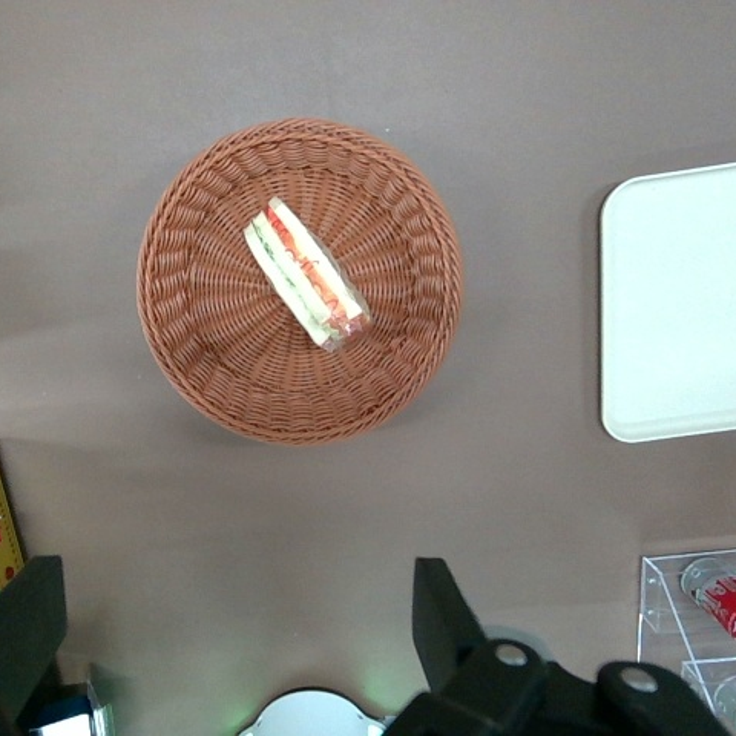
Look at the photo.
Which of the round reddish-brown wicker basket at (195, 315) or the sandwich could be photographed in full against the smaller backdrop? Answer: the sandwich
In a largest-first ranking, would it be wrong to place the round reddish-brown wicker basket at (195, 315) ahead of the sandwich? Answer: no
